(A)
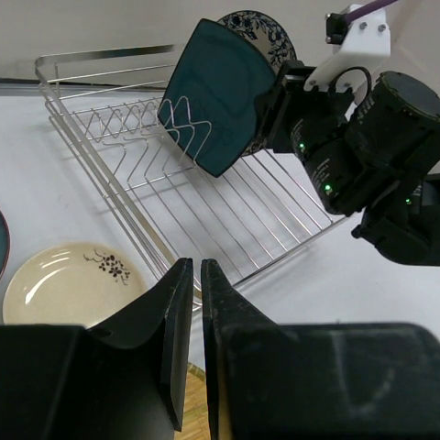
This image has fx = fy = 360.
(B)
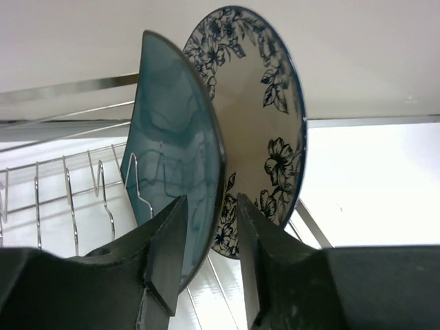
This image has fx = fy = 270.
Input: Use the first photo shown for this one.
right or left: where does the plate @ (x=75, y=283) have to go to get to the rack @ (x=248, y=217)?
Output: Right.
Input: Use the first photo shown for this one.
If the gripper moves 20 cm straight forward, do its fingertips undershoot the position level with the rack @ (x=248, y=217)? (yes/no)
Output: Yes.
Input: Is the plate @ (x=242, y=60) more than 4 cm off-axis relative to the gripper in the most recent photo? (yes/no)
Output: No.
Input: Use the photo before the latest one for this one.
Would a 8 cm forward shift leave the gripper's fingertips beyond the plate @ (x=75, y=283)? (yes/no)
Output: No.
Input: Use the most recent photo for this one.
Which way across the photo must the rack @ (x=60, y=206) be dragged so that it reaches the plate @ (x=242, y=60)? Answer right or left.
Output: Right.
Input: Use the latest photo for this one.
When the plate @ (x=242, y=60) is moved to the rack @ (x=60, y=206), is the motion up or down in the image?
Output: Down.
